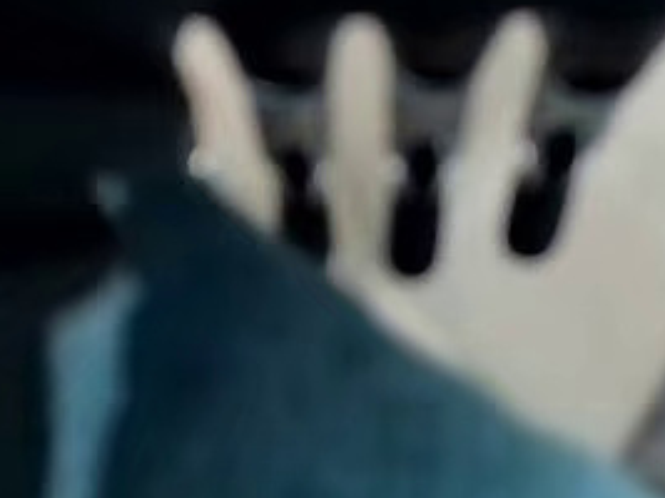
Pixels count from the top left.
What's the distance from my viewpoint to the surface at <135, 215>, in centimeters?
11.3 cm
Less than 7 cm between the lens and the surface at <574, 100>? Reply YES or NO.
NO
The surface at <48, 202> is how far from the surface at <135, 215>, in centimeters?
5.4 cm
